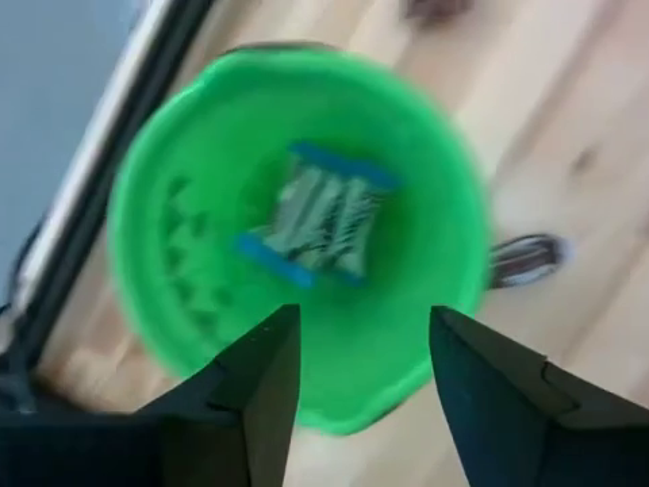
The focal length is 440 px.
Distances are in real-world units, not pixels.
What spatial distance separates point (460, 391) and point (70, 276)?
34.0 centimetres

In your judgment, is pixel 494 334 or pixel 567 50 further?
pixel 567 50

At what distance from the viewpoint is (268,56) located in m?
0.176

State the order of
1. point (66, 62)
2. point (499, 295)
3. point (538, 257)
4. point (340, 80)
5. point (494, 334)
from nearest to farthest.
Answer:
point (494, 334)
point (340, 80)
point (538, 257)
point (499, 295)
point (66, 62)

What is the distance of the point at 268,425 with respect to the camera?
0.229 feet

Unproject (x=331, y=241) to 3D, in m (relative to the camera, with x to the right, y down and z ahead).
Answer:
(0.005, -0.001, 0.298)

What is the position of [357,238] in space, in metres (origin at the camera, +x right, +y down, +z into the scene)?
(0.023, -0.003, 0.299)

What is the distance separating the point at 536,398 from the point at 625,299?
31.1 cm

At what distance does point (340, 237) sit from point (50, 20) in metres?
1.248

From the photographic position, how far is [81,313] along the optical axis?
1.152ft

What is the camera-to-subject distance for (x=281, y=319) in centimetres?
9.5

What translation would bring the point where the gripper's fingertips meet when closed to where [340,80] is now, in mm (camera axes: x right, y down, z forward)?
(-4, -87, 72)

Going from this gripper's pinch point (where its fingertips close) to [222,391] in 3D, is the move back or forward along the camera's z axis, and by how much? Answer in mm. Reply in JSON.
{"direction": "back", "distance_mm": 46}

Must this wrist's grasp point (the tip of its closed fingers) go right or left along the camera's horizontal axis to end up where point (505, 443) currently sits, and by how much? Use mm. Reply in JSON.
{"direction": "right", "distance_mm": 18}

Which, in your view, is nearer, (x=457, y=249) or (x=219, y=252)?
(x=457, y=249)

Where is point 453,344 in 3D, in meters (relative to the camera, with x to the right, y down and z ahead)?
(0.026, 0.020, 0.088)

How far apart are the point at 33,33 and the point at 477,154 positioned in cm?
130.8

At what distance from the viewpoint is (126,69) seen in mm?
307

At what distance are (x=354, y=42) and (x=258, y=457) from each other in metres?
0.292

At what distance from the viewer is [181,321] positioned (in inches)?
8.71

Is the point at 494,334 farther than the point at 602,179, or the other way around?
the point at 602,179

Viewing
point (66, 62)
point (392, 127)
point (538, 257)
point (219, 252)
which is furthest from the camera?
point (66, 62)

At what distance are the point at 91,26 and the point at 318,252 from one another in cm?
116.3

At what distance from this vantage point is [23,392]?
1.122ft

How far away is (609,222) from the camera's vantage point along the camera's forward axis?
304 millimetres

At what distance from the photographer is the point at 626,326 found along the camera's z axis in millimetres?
313

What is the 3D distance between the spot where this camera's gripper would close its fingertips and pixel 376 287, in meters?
0.184
